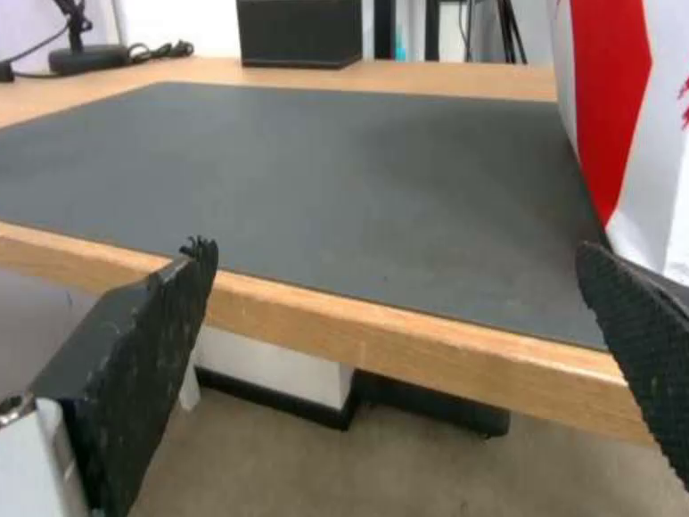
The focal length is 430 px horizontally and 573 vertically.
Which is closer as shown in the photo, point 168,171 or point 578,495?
point 168,171

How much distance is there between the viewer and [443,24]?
1893mm

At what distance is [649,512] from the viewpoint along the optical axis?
0.982m

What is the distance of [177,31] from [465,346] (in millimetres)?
1018

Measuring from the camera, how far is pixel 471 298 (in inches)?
9.44

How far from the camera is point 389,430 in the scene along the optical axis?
1210 millimetres

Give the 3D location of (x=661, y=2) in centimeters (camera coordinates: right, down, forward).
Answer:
(13.5, -8.2, 17.7)

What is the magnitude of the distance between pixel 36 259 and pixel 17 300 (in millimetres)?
1006

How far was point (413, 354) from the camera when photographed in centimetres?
23.0

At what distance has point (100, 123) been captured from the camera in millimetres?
553

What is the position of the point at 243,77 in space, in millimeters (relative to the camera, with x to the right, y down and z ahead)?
(-173, -234, 754)

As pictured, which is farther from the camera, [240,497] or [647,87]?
[240,497]

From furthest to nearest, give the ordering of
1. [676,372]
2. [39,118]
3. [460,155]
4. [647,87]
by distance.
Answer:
[39,118]
[460,155]
[647,87]
[676,372]

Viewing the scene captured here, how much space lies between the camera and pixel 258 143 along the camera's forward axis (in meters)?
0.462

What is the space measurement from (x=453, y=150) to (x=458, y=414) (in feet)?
3.007

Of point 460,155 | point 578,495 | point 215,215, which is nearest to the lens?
point 215,215

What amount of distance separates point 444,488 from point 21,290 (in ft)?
3.745

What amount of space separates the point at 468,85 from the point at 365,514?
78.1 centimetres

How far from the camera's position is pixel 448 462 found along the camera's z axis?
1122mm

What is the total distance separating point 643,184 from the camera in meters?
0.200

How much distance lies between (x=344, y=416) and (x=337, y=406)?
0.031m

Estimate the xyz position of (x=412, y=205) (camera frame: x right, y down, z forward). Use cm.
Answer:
(5.2, -3.1, 32.9)
